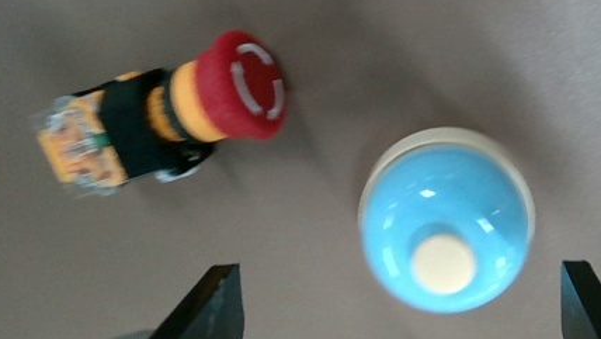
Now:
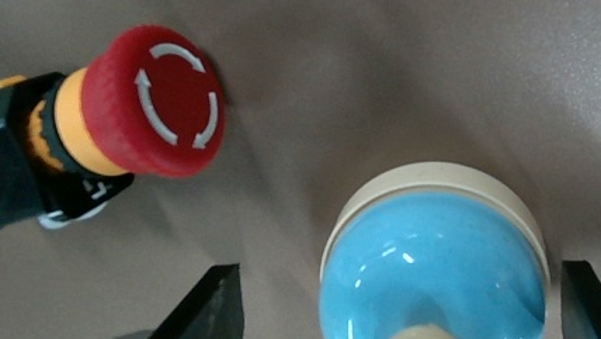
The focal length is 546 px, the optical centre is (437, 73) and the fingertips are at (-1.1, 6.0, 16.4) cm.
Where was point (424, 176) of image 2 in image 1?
[435, 136]
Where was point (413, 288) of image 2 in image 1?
[433, 212]
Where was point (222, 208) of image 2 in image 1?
[281, 168]
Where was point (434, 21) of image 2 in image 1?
[422, 22]
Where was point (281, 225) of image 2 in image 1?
[327, 180]
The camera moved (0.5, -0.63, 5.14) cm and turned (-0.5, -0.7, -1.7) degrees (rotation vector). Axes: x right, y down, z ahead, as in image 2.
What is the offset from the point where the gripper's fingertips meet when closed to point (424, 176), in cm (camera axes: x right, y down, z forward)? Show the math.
Match in image 1: (435, 136)
Lens distortion: small
Without the rotation = (435, 136) rotated by (0.5, 0.7, 1.7) degrees = (440, 131)
Disparity in y = 131 − 176 = -45 px
Pixels from centre = 131 − 73 = 58 px
Depth = (focal length × move down − pixels from centre × move ahead) ÷ disparity = (546 × (-0.63) − 58 × 5.14) ÷ (-45) = (-343.98 − 298.12) ÷ (-45) = -642.1 ÷ (-45) = 14.3 cm
Right of the camera = (x − centre x) × depth ÷ focal length = (424 − 437) × 14.3 ÷ 546 = -0.3 cm
Down from the camera = (y − centre y) × depth ÷ focal length = (176 − 73) × 14.3 ÷ 546 = 2.7 cm
From the fingertips = (right, down, depth) − fingertips = (-0.3, 2.7, 14.3) − (-1.1, 6.0, 16.4) = (0.8, -3.3, -2.1) cm
If I closed now, would that point be between the fingertips? no
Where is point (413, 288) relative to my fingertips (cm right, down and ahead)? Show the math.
Match in image 1: (433, 212)
Lens distortion: small
Without the rotation = (433, 212) rotated by (0.5, 0.7, 1.7) degrees = (436, 207)
Disparity in y = 207 − 288 = -81 px
Pixels from centre = 207 − 73 = 134 px
Depth = (focal length × move down − pixels from centre × move ahead) ÷ disparity = (546 × (-0.63) − 134 × 5.14) ÷ (-81) = (-343.98 − 688.76) ÷ (-81) = -1032.74 ÷ (-81) = 12.7 cm
Right of the camera = (x − centre x) × depth ÷ focal length = (413 − 437) × 12.7 ÷ 546 = -0.6 cm
Down from the camera = (y − centre y) × depth ÷ focal length = (288 − 73) × 12.7 ÷ 546 = 5.0 cm
From the fingertips = (right, down, depth) − fingertips = (-0.6, 5.0, 12.7) − (-1.1, 6.0, 16.4) = (0.5, -1.0, -3.7) cm
If I closed now, would that point be between the fingertips? maybe
